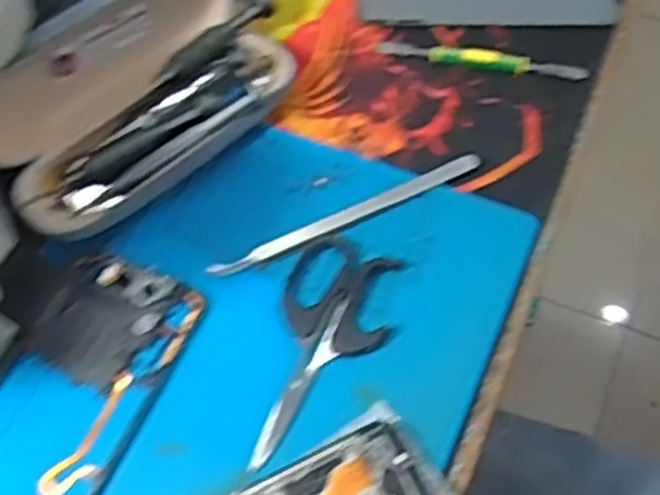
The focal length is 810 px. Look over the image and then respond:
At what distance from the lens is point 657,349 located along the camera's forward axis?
1104 mm

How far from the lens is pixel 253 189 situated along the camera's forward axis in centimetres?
43.9

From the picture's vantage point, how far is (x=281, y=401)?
375mm

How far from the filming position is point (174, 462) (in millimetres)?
370

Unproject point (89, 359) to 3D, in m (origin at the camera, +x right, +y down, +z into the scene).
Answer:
(-0.112, 0.052, 0.395)

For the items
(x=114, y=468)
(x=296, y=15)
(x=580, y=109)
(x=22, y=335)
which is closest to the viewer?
(x=114, y=468)

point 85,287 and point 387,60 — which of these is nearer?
point 85,287

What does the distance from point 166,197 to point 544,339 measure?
0.79m

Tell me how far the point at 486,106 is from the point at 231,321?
18.8 cm

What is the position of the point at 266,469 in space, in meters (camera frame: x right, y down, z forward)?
(-0.026, 0.096, 0.360)

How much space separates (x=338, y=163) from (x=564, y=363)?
762 millimetres

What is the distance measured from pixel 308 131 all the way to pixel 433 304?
127 mm

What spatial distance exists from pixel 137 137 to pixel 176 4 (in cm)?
8.2

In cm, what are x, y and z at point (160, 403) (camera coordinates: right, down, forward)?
(-7.7, 7.1, 38.6)

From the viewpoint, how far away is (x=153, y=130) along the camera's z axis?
424 millimetres

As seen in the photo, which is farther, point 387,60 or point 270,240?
point 387,60

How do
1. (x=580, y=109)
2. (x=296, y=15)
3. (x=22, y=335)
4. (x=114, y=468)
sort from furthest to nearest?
(x=296, y=15), (x=580, y=109), (x=22, y=335), (x=114, y=468)

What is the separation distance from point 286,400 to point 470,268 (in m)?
0.11

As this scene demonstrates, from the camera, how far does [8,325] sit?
1.325ft

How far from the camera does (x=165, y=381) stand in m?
0.39

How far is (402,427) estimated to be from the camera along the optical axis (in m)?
0.37

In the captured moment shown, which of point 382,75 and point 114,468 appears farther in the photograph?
point 382,75

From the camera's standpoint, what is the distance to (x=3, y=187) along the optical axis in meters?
0.44
